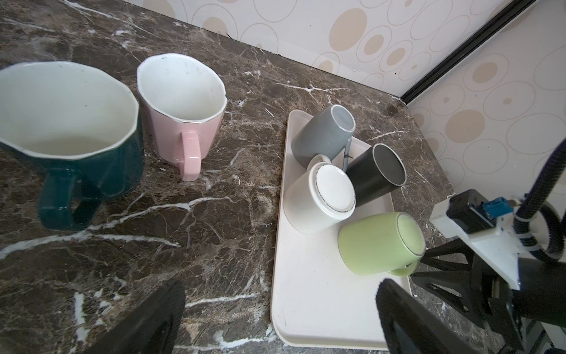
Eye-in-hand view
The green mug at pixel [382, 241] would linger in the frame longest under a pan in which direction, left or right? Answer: right
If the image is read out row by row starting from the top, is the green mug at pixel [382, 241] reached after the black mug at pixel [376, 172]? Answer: yes
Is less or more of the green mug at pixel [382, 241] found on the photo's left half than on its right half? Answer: less
